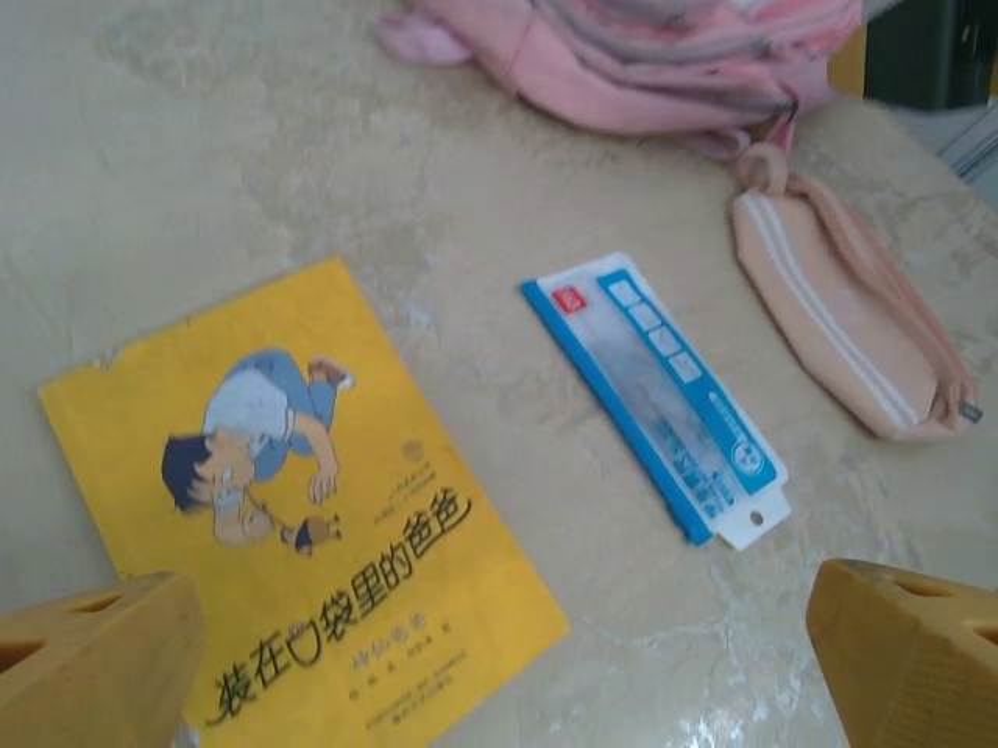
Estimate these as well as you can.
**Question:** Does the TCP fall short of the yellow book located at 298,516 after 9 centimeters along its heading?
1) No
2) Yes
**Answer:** 2)

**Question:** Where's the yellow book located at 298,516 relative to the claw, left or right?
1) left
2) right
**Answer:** 1)

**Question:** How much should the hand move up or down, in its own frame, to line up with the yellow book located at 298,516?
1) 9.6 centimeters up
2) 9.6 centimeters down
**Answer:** 2)

